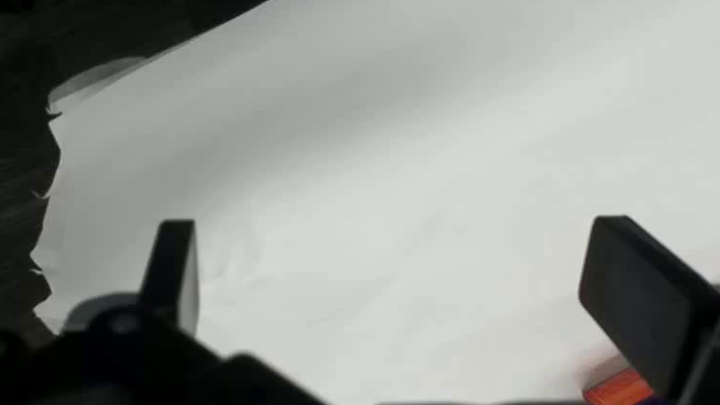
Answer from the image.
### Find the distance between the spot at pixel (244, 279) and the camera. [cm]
29.5

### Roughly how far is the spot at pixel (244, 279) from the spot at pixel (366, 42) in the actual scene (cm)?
10.9

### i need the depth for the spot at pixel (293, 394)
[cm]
8.8

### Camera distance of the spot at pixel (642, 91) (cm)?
30.8

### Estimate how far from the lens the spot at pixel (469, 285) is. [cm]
32.2

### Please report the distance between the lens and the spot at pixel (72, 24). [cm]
105.0

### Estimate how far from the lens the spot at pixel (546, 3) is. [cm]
28.5

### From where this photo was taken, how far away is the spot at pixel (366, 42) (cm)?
27.3

